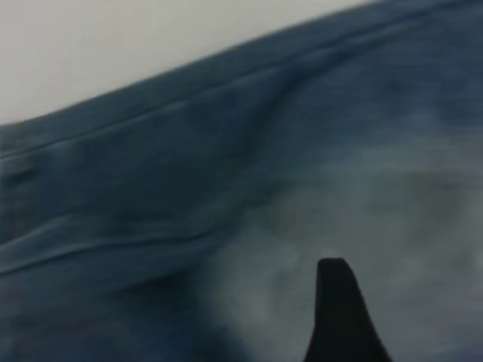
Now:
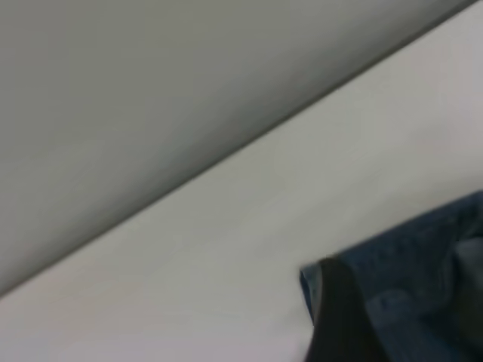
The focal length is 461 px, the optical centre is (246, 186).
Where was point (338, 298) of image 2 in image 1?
on the gripper
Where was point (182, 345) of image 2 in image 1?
out of view
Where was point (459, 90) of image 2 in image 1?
out of view
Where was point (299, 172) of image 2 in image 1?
out of view
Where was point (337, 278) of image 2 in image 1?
on the gripper
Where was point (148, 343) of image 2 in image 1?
out of view
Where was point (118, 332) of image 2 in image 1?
out of view
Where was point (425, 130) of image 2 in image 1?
out of view
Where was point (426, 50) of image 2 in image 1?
out of view
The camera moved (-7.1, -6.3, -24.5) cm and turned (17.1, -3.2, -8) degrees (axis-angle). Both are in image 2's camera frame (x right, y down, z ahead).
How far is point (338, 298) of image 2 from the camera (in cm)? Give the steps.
In image 1: it moves with the camera, so can't triangulate
Depth ≈ 10.2 cm
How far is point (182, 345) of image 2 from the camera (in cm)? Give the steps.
In image 1: out of view, so can't triangulate
Depth ≈ 42.3 cm
